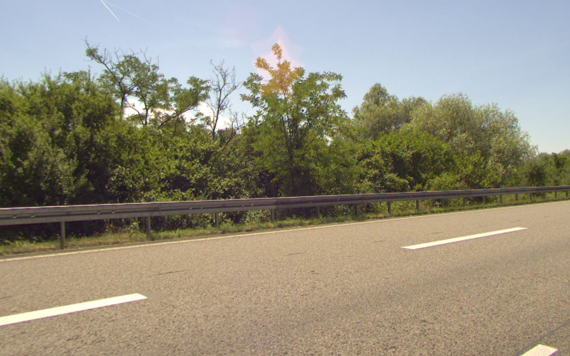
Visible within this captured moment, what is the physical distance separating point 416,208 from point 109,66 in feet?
45.7

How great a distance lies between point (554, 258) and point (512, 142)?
36.4m

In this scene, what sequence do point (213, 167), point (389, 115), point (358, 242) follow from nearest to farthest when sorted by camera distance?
point (358, 242) < point (213, 167) < point (389, 115)

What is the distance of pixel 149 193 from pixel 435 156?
18.5 metres

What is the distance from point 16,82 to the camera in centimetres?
1370

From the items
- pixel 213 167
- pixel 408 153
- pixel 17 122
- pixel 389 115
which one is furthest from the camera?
pixel 389 115

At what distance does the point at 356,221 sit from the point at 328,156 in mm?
3760

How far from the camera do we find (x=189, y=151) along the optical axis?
16801 millimetres

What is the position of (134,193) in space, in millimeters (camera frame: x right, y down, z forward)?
(-4185, 409, 12946)

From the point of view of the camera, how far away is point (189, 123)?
91.4ft

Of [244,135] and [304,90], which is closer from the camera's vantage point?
[304,90]

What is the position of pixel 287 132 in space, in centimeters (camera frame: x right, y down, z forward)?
(9, -178, 1916)

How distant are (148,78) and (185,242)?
16.6 m

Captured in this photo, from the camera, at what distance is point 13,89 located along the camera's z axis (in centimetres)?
1359

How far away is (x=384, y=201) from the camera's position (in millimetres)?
20144

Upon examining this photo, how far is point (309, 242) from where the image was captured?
1003 cm

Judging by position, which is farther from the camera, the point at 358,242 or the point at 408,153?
the point at 408,153

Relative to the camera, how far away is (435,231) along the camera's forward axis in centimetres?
1241

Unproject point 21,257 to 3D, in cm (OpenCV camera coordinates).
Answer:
(-454, 132, 788)

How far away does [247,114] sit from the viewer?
20165 mm

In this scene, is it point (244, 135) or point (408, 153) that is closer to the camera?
point (244, 135)

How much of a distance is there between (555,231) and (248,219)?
328 inches

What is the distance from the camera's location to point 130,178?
1326cm
